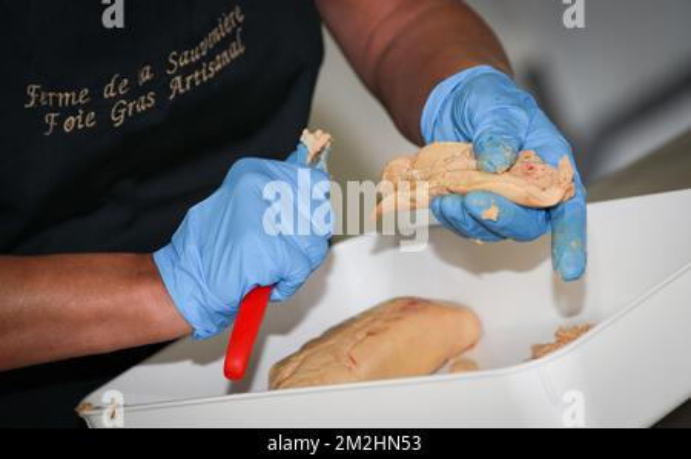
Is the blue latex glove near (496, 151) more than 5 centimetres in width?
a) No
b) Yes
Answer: b
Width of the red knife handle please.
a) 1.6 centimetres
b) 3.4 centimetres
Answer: a
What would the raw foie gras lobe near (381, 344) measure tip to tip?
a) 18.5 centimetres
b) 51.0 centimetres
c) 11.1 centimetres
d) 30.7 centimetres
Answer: a
